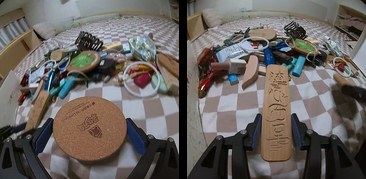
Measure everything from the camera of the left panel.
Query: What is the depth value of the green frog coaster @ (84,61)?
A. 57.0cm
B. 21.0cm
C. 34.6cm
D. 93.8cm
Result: B.
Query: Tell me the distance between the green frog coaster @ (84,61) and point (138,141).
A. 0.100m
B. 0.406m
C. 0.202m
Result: C.
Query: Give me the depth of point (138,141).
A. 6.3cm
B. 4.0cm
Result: A.
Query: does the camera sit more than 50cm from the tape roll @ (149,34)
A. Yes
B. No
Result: B.
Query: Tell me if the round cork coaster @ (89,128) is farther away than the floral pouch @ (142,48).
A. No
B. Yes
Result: A.
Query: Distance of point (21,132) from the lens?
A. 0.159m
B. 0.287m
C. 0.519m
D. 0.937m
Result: A.
